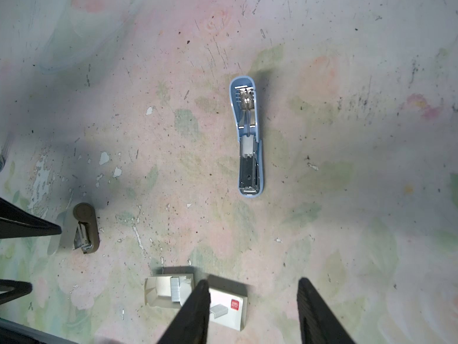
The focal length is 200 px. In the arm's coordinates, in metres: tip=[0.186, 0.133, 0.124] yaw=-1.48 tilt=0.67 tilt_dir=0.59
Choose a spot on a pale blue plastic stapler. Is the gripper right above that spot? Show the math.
Pale blue plastic stapler: at (243, 87)
Spot straight below the gripper: (289, 241)
Gap right in the picture ≈ -0.035 m
Gap up in the picture ≈ 0.143 m
Picture right, in the arm's axes = (cos(yaw), sin(yaw)) = (cos(-1.48), sin(-1.48)) = (0.091, -0.996)
Picture up, in the arm's axes = (-sin(yaw), cos(yaw)) = (0.996, 0.091)
Move = gap right · picture right + gap up · picture up = -0.035 · (0.091, -0.996) + 0.143 · (0.996, 0.091) = (0.139, 0.048) m
New position = tip + move = (0.186, 0.133) + (0.139, 0.048) = (0.325, 0.181) m
Distance to move = √(0.139² + 0.048²) = 0.147 m
Lined up (within 0.02 m)? 0.147 ≥ 0.02, so no
